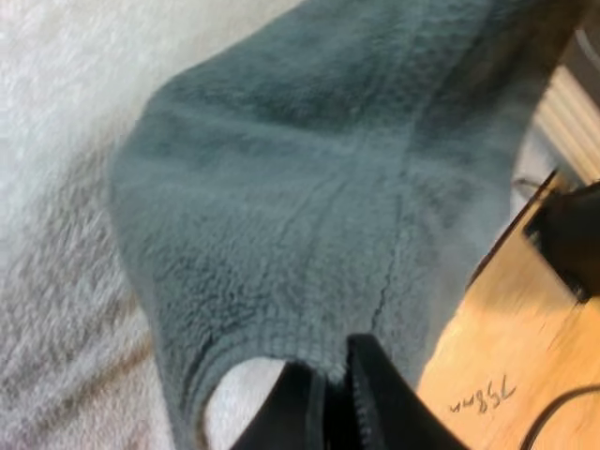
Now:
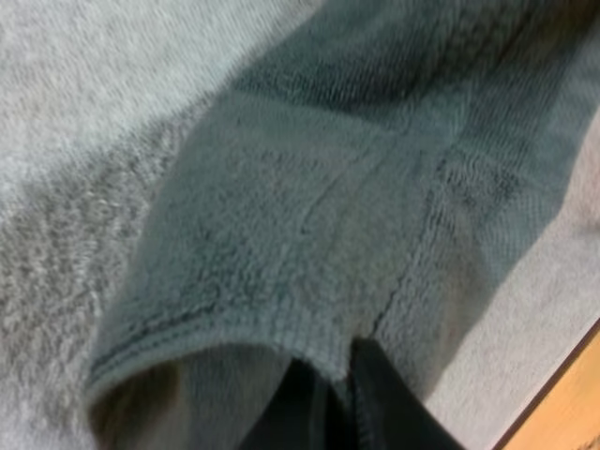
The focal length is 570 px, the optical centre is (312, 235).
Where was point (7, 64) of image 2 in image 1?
out of view
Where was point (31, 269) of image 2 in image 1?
out of view
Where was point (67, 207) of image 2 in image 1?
out of view
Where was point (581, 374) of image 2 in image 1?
[441, 349]
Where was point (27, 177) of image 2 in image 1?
out of view
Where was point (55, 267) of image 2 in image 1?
out of view
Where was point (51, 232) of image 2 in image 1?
out of view
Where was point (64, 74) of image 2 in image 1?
out of view
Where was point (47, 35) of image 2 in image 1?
out of view
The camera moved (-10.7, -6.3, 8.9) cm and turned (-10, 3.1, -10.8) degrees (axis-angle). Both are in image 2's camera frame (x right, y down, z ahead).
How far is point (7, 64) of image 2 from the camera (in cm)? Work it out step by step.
Same point in image 1: out of view, so can't triangulate
Depth by eye ≈ 20.6 cm
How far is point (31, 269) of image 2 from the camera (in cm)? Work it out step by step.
Same point in image 1: out of view, so can't triangulate
Depth by eye ≈ 21.0 cm
